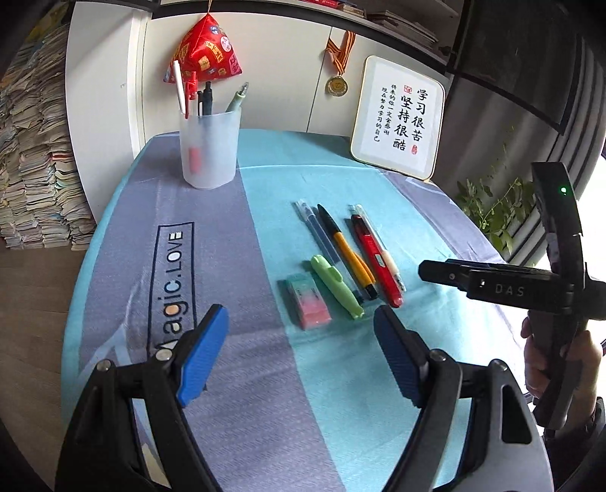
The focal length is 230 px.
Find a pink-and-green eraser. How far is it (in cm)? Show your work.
Location: (309, 300)
Opposite edges: (295, 304), (321, 295)
Apparent span = √((321 - 295)² + (304 - 295)²) = 28 px
Actual span ≈ 2.1 cm
Distance = focal length × actual span / apparent span = 230 × 2.1 / 28 = 17.2 cm
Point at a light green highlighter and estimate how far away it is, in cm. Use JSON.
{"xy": [336, 285], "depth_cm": 18.6}
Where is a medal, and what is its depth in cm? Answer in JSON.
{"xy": [336, 85], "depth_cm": 57.3}
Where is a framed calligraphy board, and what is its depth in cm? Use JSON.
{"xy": [398, 117], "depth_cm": 38.4}
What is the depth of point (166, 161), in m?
0.29
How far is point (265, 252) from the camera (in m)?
0.21
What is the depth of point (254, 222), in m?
0.24
